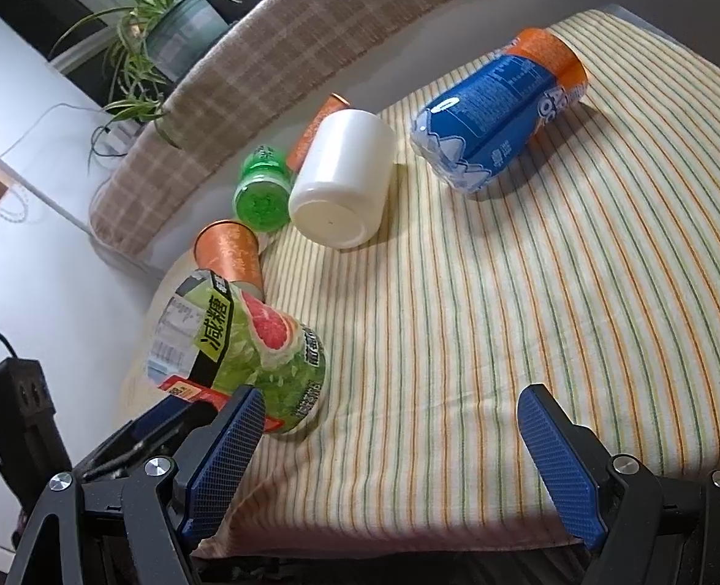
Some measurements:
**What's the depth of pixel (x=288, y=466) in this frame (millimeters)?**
228 mm

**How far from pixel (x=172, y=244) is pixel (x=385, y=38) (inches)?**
20.7 in

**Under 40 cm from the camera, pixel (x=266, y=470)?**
Yes

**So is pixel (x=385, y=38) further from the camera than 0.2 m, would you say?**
Yes

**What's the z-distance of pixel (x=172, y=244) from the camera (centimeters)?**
65.9 cm

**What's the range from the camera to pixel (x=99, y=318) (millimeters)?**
602 mm

